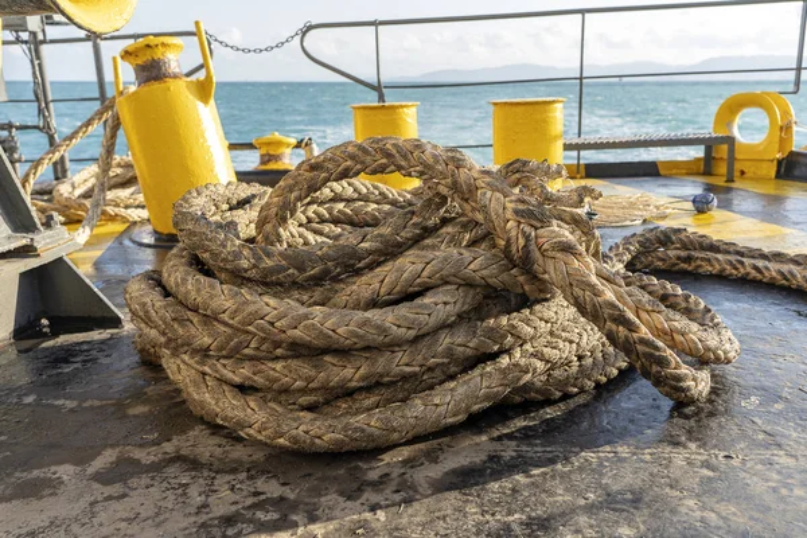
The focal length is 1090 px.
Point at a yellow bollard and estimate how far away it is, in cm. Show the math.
Pixel: (170, 124)
Endpoints: (159, 38), (175, 232)
Apparent size = √((175 - 159)² + (232 - 38)²) = 195 px
True size ≈ 77.4 cm
Distance = focal length · true size / apparent size = 1090 · 77.4 / 195 = 432.6 cm
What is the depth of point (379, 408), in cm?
281.7
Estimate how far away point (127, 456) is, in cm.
282.8
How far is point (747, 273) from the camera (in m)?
3.575
